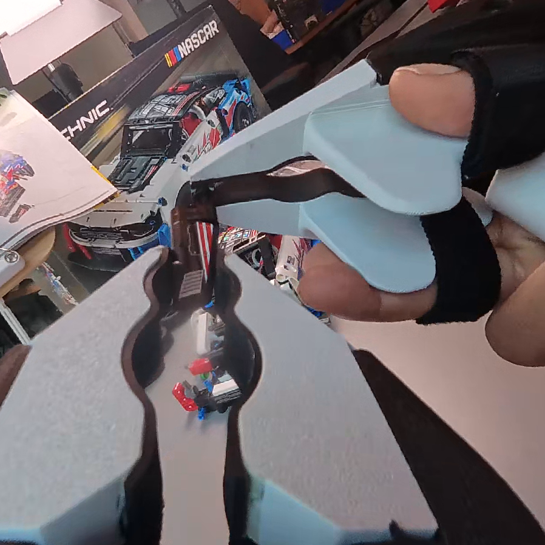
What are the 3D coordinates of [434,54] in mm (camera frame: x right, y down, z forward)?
(45, -63, 157)

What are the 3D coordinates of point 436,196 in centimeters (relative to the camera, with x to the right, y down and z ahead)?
(4.1, -1.9, 13.9)

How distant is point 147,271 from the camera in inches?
4.62

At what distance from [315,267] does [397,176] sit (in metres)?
0.037

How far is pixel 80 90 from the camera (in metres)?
0.700

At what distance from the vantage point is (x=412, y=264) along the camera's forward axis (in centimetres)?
16.3

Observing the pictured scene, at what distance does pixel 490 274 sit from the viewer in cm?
16.3

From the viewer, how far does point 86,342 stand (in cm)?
9.1

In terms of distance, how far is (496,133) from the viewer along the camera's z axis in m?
0.144

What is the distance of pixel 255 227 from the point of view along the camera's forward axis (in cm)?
18.2

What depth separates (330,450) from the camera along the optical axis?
0.076 metres
